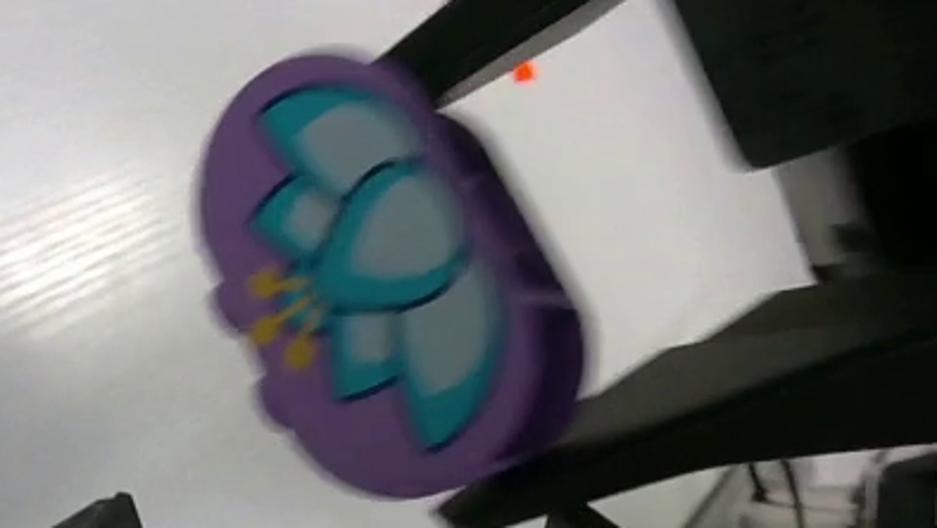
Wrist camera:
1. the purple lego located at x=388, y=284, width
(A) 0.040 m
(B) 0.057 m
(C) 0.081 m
A
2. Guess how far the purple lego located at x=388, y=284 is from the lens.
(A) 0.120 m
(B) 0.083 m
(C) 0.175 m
A
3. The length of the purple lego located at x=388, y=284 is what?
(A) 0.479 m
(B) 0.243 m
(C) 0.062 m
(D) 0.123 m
C
